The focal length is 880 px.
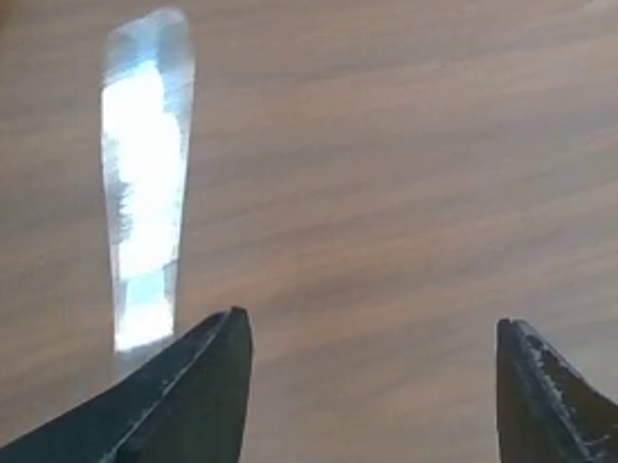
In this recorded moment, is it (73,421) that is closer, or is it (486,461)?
(73,421)

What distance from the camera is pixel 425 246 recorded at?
1.007 feet

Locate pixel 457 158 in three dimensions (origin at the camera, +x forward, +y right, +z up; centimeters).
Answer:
(30.4, 5.2, 2.6)

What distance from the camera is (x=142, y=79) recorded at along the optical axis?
0.30 metres

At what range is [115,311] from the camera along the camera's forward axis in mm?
310

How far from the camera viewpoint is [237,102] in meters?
0.30

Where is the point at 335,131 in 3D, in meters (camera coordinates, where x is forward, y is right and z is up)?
(0.303, 0.010, 0.035)

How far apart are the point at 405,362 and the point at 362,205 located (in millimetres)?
58

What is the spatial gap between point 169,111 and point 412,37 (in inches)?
3.41

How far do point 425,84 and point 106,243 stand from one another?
0.12 m

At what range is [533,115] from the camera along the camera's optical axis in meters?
0.30

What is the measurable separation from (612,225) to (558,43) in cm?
6.8

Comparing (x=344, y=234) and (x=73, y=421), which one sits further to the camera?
(x=344, y=234)

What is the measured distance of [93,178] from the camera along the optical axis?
30.5 cm

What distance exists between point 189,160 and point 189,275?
0.04 metres

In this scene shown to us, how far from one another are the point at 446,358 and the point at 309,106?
101 mm

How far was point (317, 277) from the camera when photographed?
0.31 m

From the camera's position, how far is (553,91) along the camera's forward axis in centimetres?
30.1

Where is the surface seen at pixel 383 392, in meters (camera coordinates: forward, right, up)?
(0.312, 0.027, -0.057)

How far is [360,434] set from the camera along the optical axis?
0.31 m

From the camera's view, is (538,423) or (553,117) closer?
(538,423)
